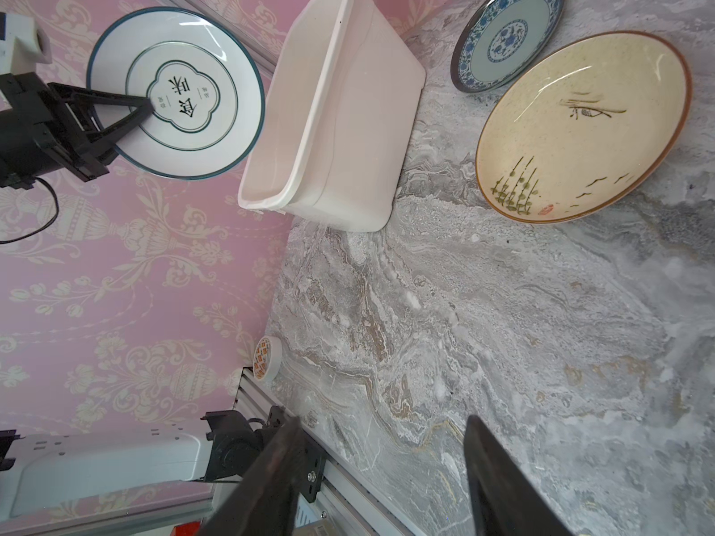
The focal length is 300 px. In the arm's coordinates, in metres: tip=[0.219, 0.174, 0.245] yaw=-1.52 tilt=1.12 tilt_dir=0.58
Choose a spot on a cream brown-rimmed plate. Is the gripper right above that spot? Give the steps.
Cream brown-rimmed plate: pixel (582, 127)
Where the gripper would land: (590, 420)
Offset right in the picture ≈ 0.058 m (measured in the arm's xy plane; from this camera angle, the point appears left of the landing spot)
Offset up in the picture ≈ 0.248 m
Picture right, in the arm's axes = (cos(yaw), sin(yaw)) = (cos(-1.52), sin(-1.52)) = (0.051, -0.999)
Picture up, in the arm's axes = (-sin(yaw), cos(yaw)) = (0.999, 0.051)
Move = offset right · picture right + offset up · picture up = 0.058 · (0.051, -0.999) + 0.248 · (0.999, 0.051) = (0.251, -0.045) m
Target = tip + move = (0.219, 0.174) + (0.251, -0.045) = (0.470, 0.129) m
Distance to move = √(0.251² + (-0.045)²) = 0.255 m
Lined up (within 0.02 m)? 0.255 ≥ 0.02, so no
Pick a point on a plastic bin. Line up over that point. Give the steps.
Plastic bin: pixel (347, 82)
Where the gripper would land: (590, 420)
Offset right in the picture ≈ -0.147 m
Offset up in the picture ≈ 0.373 m
Picture right, in the arm's axes = (cos(yaw), sin(yaw)) = (cos(-1.52), sin(-1.52)) = (0.051, -0.999)
Picture up, in the arm's axes = (-sin(yaw), cos(yaw)) = (0.999, 0.051)
Move = offset right · picture right + offset up · picture up = -0.147 · (0.051, -0.999) + 0.373 · (0.999, 0.051) = (0.365, 0.166) m
Target = tip + move = (0.219, 0.174) + (0.365, 0.166) = (0.584, 0.340) m
Distance to move = √(0.365² + 0.166²) = 0.401 m
Lined up before the move (within 0.02 m)? 0.401 ≥ 0.02, so no
